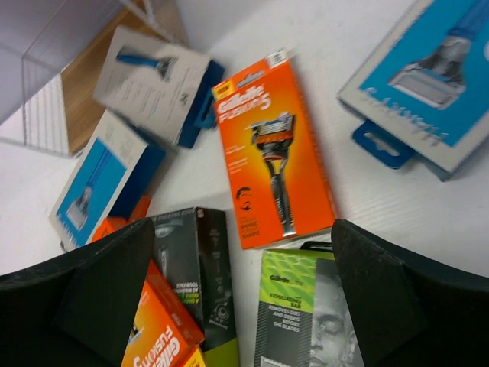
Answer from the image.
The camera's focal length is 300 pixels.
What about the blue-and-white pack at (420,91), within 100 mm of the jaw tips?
no

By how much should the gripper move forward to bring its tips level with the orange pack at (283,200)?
roughly 9 cm

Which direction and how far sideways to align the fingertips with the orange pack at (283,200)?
right by 4 cm

